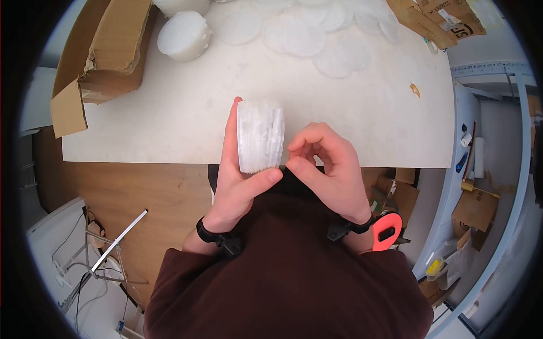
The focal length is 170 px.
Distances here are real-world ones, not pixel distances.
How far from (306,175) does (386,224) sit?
824 millimetres

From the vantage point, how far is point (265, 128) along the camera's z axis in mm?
169

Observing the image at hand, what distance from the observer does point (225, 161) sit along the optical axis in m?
0.220

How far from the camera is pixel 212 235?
0.269 meters

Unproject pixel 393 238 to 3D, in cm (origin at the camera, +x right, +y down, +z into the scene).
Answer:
(62.7, 41.6, 77.4)

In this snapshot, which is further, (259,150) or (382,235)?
(382,235)

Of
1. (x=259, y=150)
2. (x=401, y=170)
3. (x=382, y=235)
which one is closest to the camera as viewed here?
(x=259, y=150)

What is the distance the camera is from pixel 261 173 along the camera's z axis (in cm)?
19.4

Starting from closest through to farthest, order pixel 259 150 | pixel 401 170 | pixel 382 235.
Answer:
pixel 259 150 < pixel 382 235 < pixel 401 170

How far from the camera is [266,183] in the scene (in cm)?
19.3

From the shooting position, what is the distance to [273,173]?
7.51 inches

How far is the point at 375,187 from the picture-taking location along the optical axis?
1.176 meters

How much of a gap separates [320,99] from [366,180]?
3.690 ft

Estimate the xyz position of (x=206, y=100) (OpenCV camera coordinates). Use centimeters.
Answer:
(-13.7, -11.6, 27.7)

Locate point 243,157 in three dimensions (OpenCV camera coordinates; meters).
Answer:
(-0.040, -0.007, 0.175)

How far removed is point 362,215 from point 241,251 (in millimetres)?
200

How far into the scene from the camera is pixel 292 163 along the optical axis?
0.178 meters

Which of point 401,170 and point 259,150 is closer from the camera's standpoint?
point 259,150

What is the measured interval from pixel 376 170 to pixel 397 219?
49.4cm

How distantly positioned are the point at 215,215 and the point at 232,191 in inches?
2.47

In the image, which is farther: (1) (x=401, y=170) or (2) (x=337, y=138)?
(1) (x=401, y=170)

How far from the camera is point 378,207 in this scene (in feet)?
3.547

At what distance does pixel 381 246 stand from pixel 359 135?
774 millimetres
